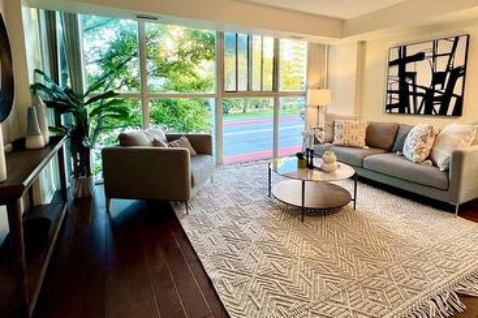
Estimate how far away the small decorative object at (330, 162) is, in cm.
290.4
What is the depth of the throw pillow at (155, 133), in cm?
330.1
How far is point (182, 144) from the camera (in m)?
3.322
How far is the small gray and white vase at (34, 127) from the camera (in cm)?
212.5
